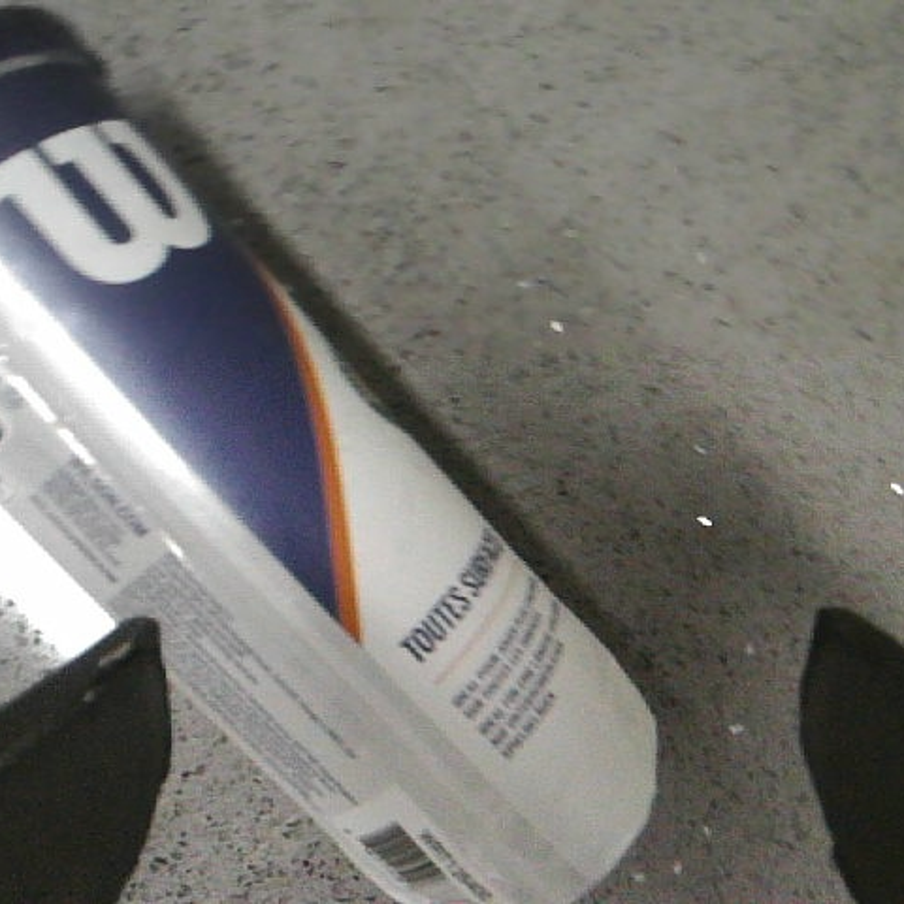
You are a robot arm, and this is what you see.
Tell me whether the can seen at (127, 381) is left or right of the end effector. left
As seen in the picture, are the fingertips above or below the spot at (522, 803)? above
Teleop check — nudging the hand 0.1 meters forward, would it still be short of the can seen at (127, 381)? no
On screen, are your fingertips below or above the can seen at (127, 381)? below
